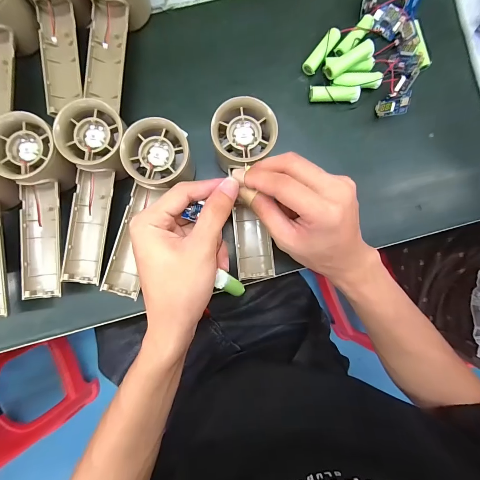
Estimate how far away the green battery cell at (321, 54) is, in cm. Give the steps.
Edges: (338, 28), (305, 74)
Physical size ≈ 5.9 cm
Size in the image = √((338 − 305)² + (74 − 28)²) = 57 px
Focal length ≈ 280 px
Depth = focal length × physical size / size in the image = 280 × 5.9 / 57 = 29.0 cm
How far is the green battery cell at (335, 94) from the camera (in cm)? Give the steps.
Edges: (309, 94), (360, 95)
Physical size ≈ 5.3 cm
Size in the image = √((360 − 309)² + (95 − 94)²) = 51 px
Depth = focal length × physical size / size in the image = 280 × 5.3 / 51 = 29.1 cm
